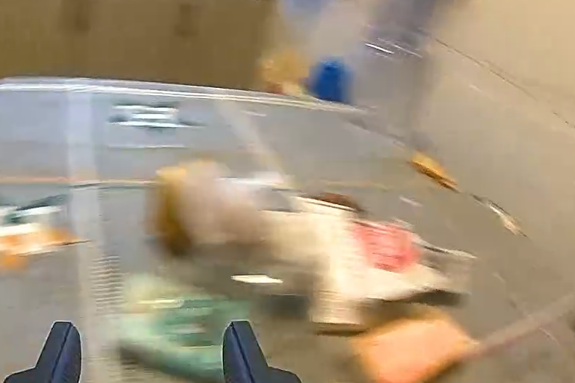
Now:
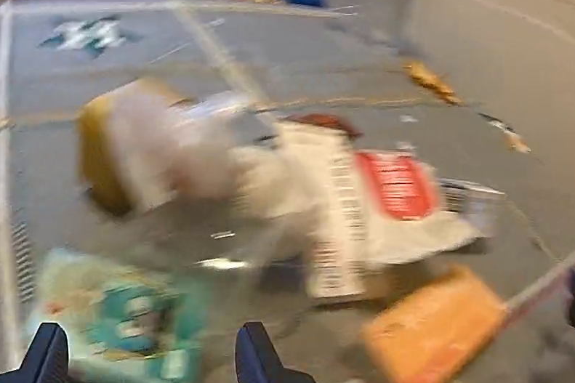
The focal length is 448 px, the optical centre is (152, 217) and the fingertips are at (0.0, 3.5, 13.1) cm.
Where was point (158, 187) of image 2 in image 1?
[208, 233]
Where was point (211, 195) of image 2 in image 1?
[246, 241]
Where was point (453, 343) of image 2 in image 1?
[423, 358]
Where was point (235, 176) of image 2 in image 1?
[264, 229]
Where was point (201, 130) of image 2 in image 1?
[241, 197]
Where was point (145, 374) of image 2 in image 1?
[197, 358]
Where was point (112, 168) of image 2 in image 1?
[174, 219]
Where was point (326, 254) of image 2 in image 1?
[328, 293]
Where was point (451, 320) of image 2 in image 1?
[423, 343]
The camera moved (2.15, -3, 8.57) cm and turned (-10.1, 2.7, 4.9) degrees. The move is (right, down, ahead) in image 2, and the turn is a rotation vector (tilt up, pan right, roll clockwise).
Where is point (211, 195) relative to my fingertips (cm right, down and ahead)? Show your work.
Match in image 1: (246, 241)
Lens distortion: small
With the camera's turn undone = (246, 241) rotated by (10.1, -2.7, -4.9) degrees = (223, 155)
Parallax in y = 155 - 195 = -40 px
Pixels from centre = 155 - 217 = -62 px
Depth = (focal length * move down - pixels from centre * move ahead) / parallax = (448 * (-3) - (-62) * 8.57) / (-40) = (-1344 - (-531.34)) / (-40) = -812.66 / (-40) = 20.3 cm
Right of the camera = (x - centre x) * depth / focal length = (211 - 152) * 20.3 / 448 = 2.7 cm
Down from the camera = (y - centre y) * depth / focal length = (195 - 217) * 20.3 / 448 = -1.0 cm
Offset = (right, down, depth) - fingertips = (2.7, -1.0, 20.3) - (0.0, 3.5, 13.1) = (2.7, -4.5, 7.2) cm
Between the fingers? no
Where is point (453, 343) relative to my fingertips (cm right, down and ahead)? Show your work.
Match in image 1: (423, 358)
Lens distortion: large, but it mostly cancels out here
With the camera's turn undone = (423, 358) rotated by (10.1, -2.7, -4.9) degrees = (394, 251)
Parallax in y = 251 - 343 = -92 px
Pixels from centre = 251 - 217 = 34 px
Depth = (focal length * move down - pixels from centre * move ahead) / parallax = (448 * (-3) - 34 * 8.57) / (-92) = (-1344 - 291.38) / (-92) = -1635.38 / (-92) = 17.8 cm
Right of the camera ≈ 14.9 cm
Down from the camera ≈ 6.2 cm
Offset = (right, down, depth) - fingertips = (14.9, 6.2, 17.8) - (0.0, 3.5, 13.1) = (14.9, 2.7, 4.7) cm
Between the fingers? no
